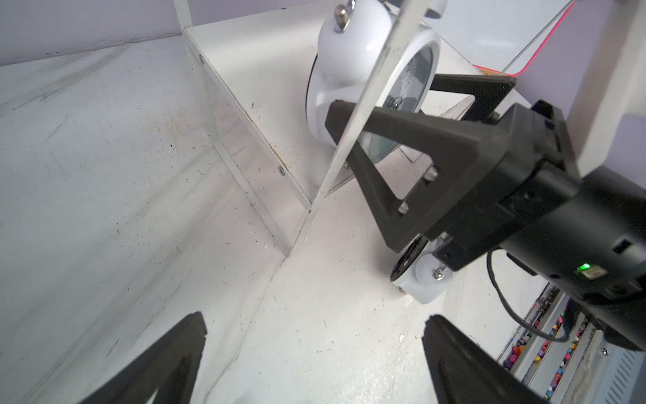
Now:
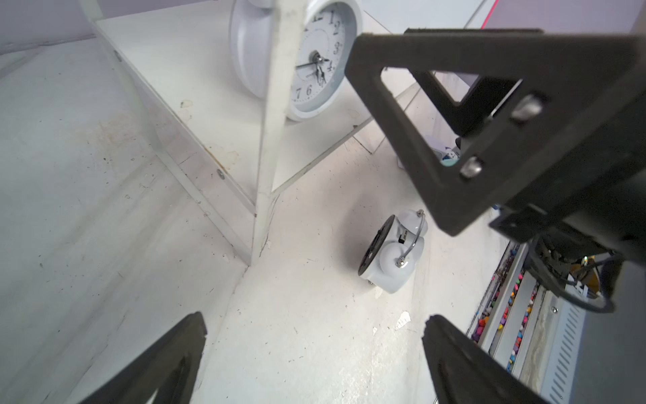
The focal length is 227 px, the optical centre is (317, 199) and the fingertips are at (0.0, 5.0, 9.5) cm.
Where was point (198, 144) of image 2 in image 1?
[264, 142]
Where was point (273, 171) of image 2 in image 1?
[337, 174]
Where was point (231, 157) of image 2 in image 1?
[292, 156]
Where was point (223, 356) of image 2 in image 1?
[258, 335]
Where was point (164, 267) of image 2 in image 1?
[214, 247]
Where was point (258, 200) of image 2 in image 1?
[317, 198]
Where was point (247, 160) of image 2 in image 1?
[306, 160]
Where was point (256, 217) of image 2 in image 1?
[310, 213]
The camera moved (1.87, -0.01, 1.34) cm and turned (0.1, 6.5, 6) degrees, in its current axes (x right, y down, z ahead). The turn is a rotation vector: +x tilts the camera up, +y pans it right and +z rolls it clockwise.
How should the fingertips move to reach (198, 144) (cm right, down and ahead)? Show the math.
Same point in image 1: (264, 142)
Lens distortion: small
Without the rotation = (264, 142) rotated by (-0.1, -6.5, -6) degrees = (230, 148)
Parallax in x = 230 - 198 = 32 px
Pixels from centre = 230 - 317 = -87 px
Depth = (focal length * move right - pixels from centre * move ahead) / parallax = (227 * 1.87 - (-87) * 1.34) / 32 = (424.49 - (-116.58)) / 32 = 541.07 / 32 = 16.9 cm
Right of the camera: about -8.9 cm
Down from the camera: about -3.8 cm
Offset = (right, down, depth) - fingertips = (-8.9, -3.8, 16.9) - (0.0, 5.0, 9.5) = (-8.9, -8.8, 7.4) cm
Between the fingers? no
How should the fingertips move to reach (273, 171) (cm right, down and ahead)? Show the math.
Same point in image 1: (337, 174)
Lens distortion: small
Without the rotation = (337, 174) rotated by (-0.1, -6.5, -6) degrees = (309, 174)
Parallax in x = 309 - 273 = 36 px
Pixels from centre = 309 - 317 = -8 px
Depth = (focal length * move right - pixels from centre * move ahead) / parallax = (227 * 1.87 - (-8) * 1.34) / 36 = (424.49 - (-10.72)) / 36 = 435.21 / 36 = 12.1 cm
Right of the camera = (x - centre x) * depth / focal length = (273 - 317) * 12.1 / 227 = -2.3 cm
Down from the camera = (y - centre y) * depth / focal length = (171 - 199) * 12.1 / 227 = -1.5 cm
Offset = (right, down, depth) - fingertips = (-2.3, -1.5, 12.1) - (0.0, 5.0, 9.5) = (-2.3, -6.5, 2.6) cm
Between the fingers? no
